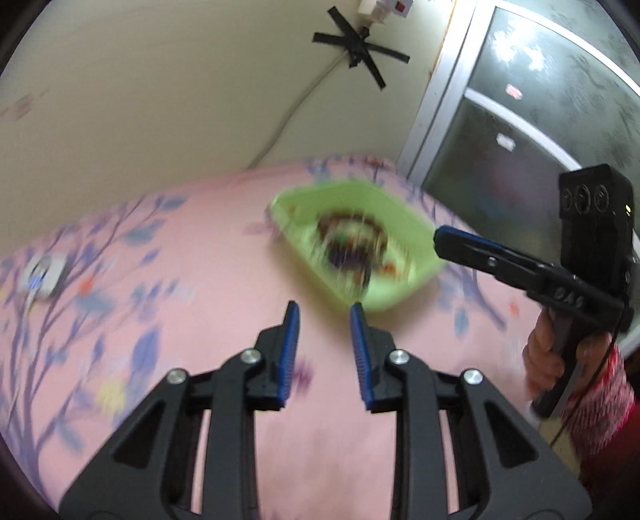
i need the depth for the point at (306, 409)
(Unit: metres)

About 0.175 metres.

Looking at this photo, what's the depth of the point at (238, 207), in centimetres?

I'd estimate 33.6 centimetres.

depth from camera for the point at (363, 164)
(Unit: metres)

Approximately 0.519 metres.

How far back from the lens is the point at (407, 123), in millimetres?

I'd estimate 524 millimetres.

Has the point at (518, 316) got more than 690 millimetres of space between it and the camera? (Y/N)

N

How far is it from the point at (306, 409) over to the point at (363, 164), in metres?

Just about 0.488 metres.

